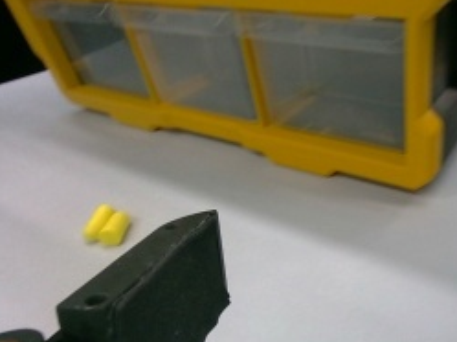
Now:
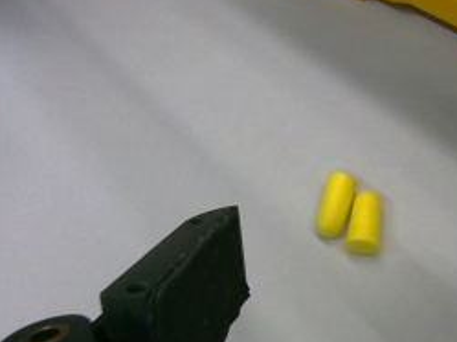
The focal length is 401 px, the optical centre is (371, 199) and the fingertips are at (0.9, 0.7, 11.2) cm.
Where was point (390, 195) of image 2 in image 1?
[139, 215]
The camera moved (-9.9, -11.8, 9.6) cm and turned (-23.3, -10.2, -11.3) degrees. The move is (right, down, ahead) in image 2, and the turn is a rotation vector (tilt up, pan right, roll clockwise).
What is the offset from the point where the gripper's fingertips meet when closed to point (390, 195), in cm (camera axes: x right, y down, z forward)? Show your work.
Same point in image 1: (139, 215)
Lens distortion: small
Corrected for the turn = (139, 215) rotated by (23.3, 10.2, 11.3) degrees = (228, 11)
Parallax in y = 11 - 195 = -184 px
Pixels from centre = 11 - 199 = -188 px
Depth = (focal length · move down - pixels from centre · move ahead) / parallax = (401 · (-11.8) - (-188) · 9.6) / (-184) = (-4731.8 - (-1804.8)) / (-184) = -2927 / (-184) = 15.9 cm
Right of the camera = (x - centre x) · depth / focal length = (390 - 371) · 15.9 / 401 = 0.8 cm
Down from the camera = (y - centre y) · depth / focal length = (195 - 199) · 15.9 / 401 = -0.2 cm
Offset = (right, down, depth) - fingertips = (0.8, -0.2, 15.9) - (0.9, 0.7, 11.2) = (-0.1, -0.9, 4.7) cm
Is that point where the fingertips would close? no
